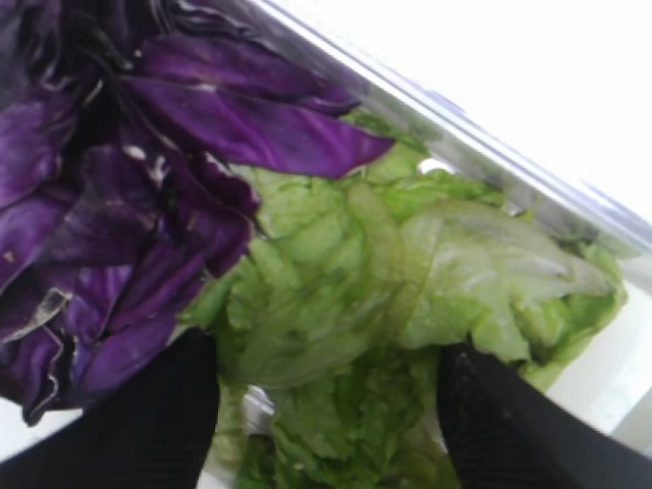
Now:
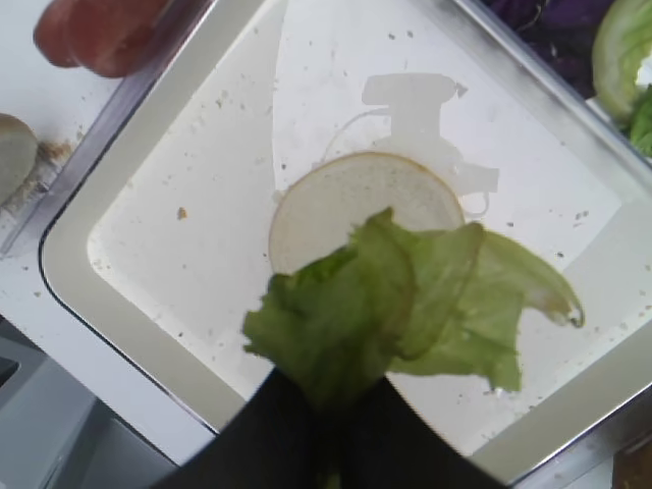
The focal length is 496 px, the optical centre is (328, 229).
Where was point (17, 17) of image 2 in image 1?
out of view
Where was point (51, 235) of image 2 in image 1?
out of view
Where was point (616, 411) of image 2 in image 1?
out of view
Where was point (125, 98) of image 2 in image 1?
out of view
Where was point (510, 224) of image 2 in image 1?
out of view
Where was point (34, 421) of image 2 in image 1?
out of view
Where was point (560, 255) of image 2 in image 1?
out of view
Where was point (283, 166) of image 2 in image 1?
out of view
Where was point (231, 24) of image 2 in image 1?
out of view
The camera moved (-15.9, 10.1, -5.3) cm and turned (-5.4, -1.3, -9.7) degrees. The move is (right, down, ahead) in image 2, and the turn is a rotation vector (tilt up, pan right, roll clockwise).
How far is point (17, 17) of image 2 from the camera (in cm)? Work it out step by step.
Same point in image 1: out of view, so can't triangulate
Depth: about 24.6 cm
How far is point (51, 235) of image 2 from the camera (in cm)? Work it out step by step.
Same point in image 1: out of view, so can't triangulate
Depth: about 24.9 cm
